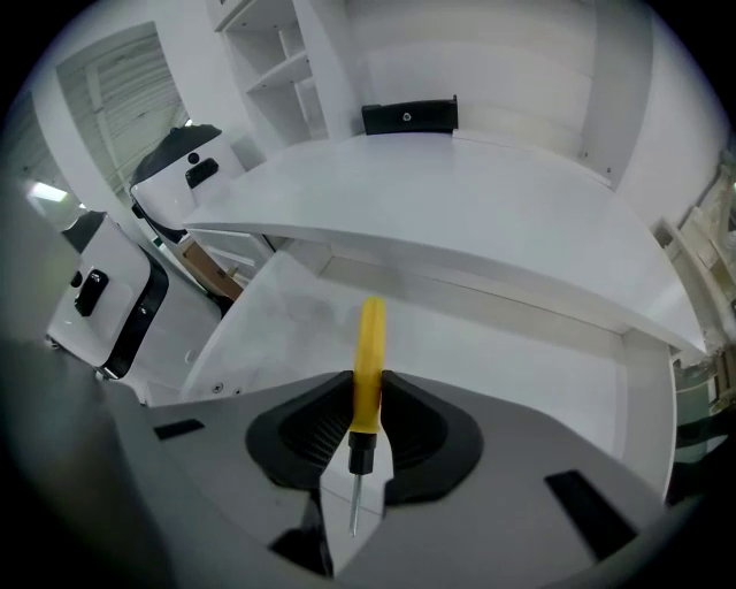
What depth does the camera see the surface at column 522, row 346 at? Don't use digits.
seventeen centimetres

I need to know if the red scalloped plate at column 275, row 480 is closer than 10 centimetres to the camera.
no red scalloped plate in view

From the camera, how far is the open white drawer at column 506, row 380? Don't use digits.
fifteen centimetres

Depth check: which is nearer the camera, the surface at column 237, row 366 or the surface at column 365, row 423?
the surface at column 365, row 423

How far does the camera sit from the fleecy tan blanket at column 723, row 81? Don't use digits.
can't see any fleecy tan blanket

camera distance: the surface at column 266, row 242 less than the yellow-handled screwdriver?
no

